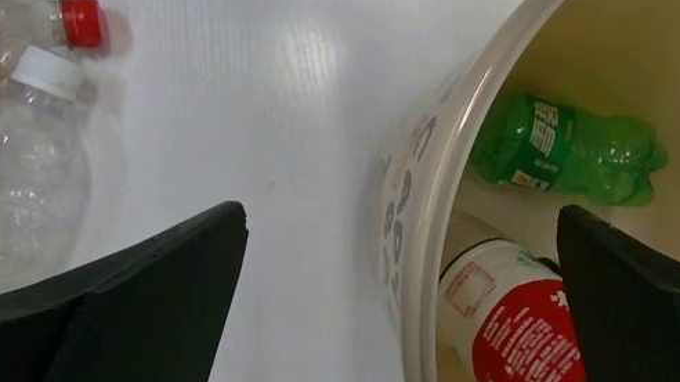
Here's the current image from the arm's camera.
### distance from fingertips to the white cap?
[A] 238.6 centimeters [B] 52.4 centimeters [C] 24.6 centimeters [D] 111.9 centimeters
[C] 24.6 centimeters

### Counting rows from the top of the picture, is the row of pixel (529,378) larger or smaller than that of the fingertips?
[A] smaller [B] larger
[B] larger

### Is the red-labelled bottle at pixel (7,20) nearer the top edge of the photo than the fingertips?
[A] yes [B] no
[A] yes

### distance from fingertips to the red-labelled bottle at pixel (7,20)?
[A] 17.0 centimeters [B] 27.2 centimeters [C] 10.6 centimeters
[B] 27.2 centimeters

